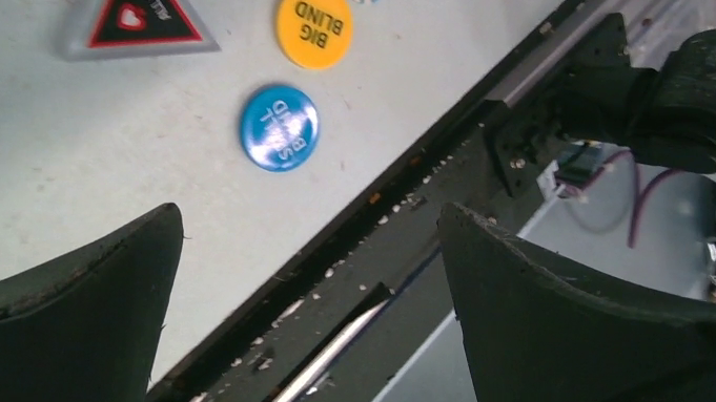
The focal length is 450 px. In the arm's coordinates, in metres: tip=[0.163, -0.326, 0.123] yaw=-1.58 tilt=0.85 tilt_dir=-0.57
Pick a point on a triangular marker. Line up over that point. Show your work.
Triangular marker: at (133, 20)
Where the gripper would land: (201, 158)
Gap right in the image ~ -0.033 m
Gap up in the image ~ 0.070 m
Image right, in the arm's axes = (cos(yaw), sin(yaw)) = (cos(-1.58), sin(-1.58)) = (-0.009, -1.000)
Image up, in the arm's axes = (-sin(yaw), cos(yaw)) = (1.000, -0.009)
Move = gap right * image right + gap up * image up = -0.033 * (-0.009, -1.000) + 0.070 * (1.000, -0.009) = (0.070, 0.032) m
Target = tip + move = (0.163, -0.326) + (0.070, 0.032) = (0.233, -0.294) m
Distance to move = sqrt(0.070**2 + 0.032**2) = 0.077 m
Lined up already (within 0.02 m)? 0.077 >= 0.02, so no
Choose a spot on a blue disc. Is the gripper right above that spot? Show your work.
Blue disc: at (279, 123)
Where the gripper would land: (201, 158)
Gap right in the image ~ 0.045 m
Gap up in the image ~ 0.017 m
Image right, in the arm's axes = (cos(yaw), sin(yaw)) = (cos(-1.58), sin(-1.58)) = (-0.009, -1.000)
Image up, in the arm's axes = (-sin(yaw), cos(yaw)) = (1.000, -0.009)
Move = gap right * image right + gap up * image up = 0.045 * (-0.009, -1.000) + 0.017 * (1.000, -0.009) = (0.017, -0.045) m
Target = tip + move = (0.163, -0.326) + (0.017, -0.045) = (0.180, -0.371) m
Distance to move = sqrt(0.017**2 + (-0.045)**2) = 0.048 m
Lined up (within 0.02 m)? 0.048 >= 0.02, so no
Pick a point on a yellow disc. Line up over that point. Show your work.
Yellow disc: at (315, 26)
Where the gripper would land: (201, 158)
Gap right in the image ~ 0.068 m
Gap up in the image ~ 0.072 m
Image right, in the arm's axes = (cos(yaw), sin(yaw)) = (cos(-1.58), sin(-1.58)) = (-0.009, -1.000)
Image up, in the arm's axes = (-sin(yaw), cos(yaw)) = (1.000, -0.009)
Move = gap right * image right + gap up * image up = 0.068 * (-0.009, -1.000) + 0.072 * (1.000, -0.009) = (0.071, -0.069) m
Target = tip + move = (0.163, -0.326) + (0.071, -0.069) = (0.234, -0.395) m
Distance to move = sqrt(0.071**2 + (-0.069)**2) = 0.099 m
Lined up already (within 0.02 m)? 0.099 >= 0.02, so no
